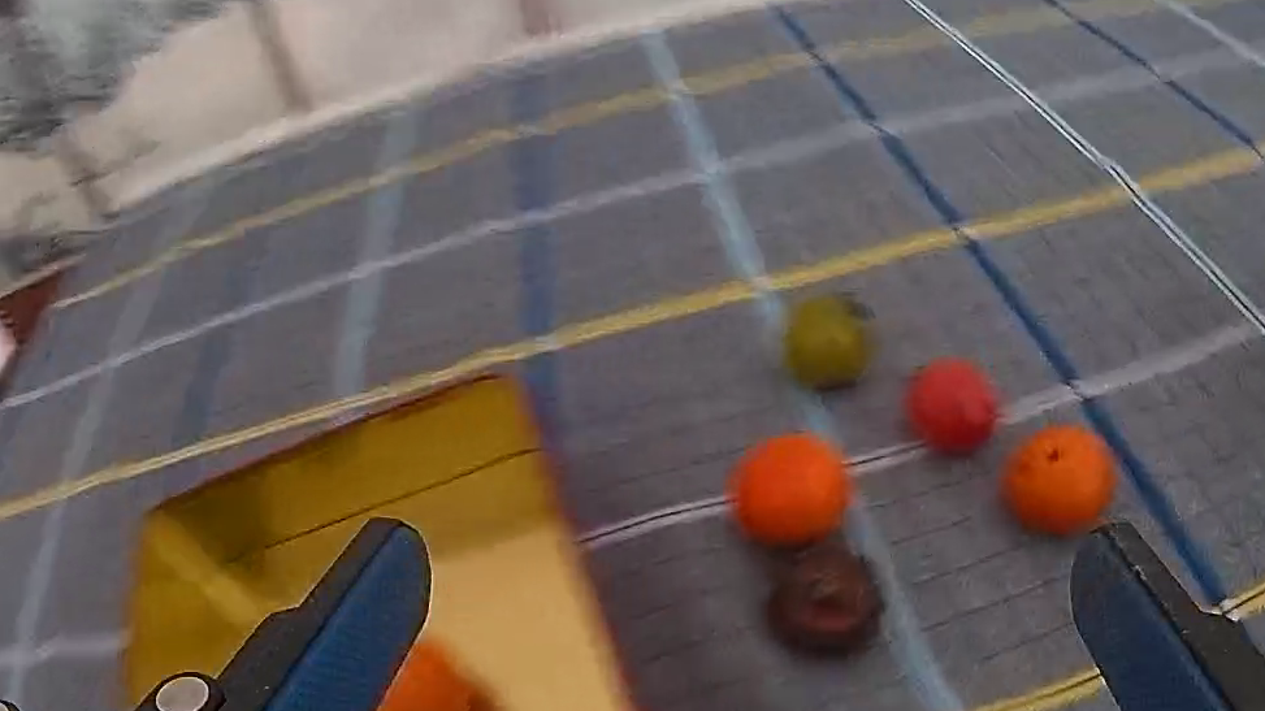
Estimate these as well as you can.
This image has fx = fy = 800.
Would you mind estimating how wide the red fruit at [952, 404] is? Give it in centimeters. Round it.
3 centimeters

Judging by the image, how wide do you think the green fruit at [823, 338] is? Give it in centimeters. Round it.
4 centimeters

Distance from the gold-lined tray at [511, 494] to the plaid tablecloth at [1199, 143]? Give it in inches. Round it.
16 inches

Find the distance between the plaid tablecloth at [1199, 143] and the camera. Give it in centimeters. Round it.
42 centimeters

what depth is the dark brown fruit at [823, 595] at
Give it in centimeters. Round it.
23 centimeters

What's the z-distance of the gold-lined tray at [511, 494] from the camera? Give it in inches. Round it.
12 inches

